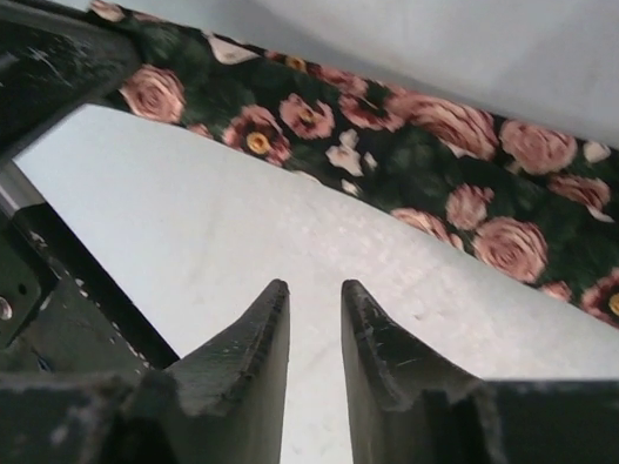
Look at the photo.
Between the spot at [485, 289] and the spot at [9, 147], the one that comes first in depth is the spot at [9, 147].
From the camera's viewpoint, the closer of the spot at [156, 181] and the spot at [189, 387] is the spot at [189, 387].
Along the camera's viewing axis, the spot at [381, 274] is 199 mm out.
